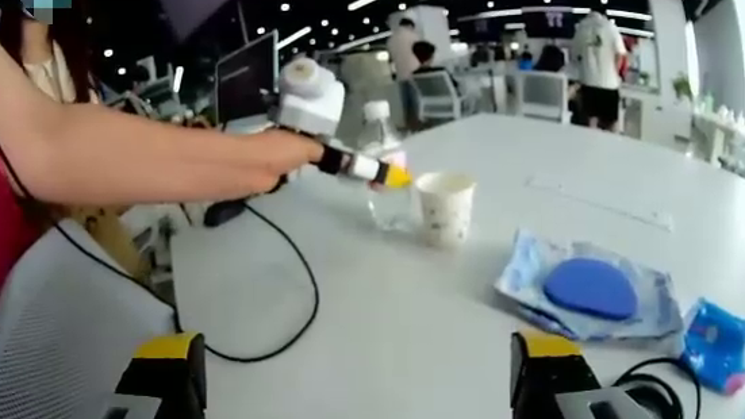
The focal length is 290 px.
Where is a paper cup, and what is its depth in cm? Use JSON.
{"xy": [442, 237], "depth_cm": 33.2}
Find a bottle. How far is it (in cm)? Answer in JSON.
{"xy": [379, 139], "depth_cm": 36.7}
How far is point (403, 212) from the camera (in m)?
0.422
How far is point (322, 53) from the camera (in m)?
4.751
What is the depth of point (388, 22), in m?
4.472
